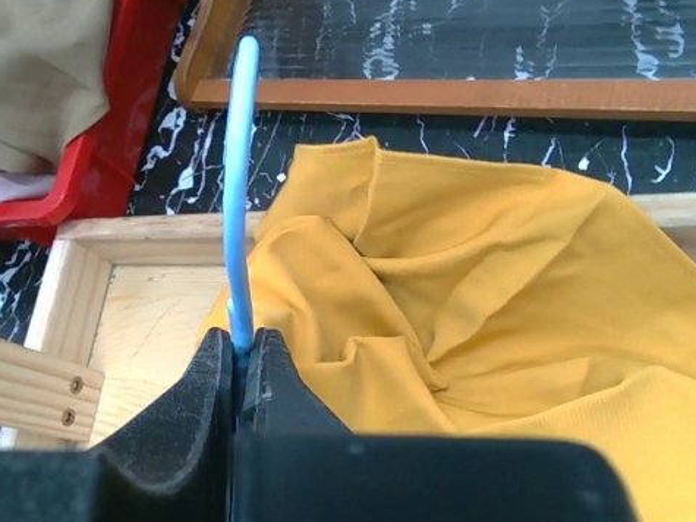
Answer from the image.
[INFO] depth reading for the point at <462, 197>: 0.305 m
[INFO] 3D distance between the red bin at pixel <148, 35> and the skirt at pixel <537, 336>: 0.366 m
[INFO] the point at <271, 50> depth: 0.481 m
[INFO] depth at the red bin at pixel <148, 35>: 0.484 m
[INFO] the skirt at pixel <537, 336> observed depth: 0.314 m
[INFO] the point at <280, 181> to the point at <462, 197> straight line: 0.165 m
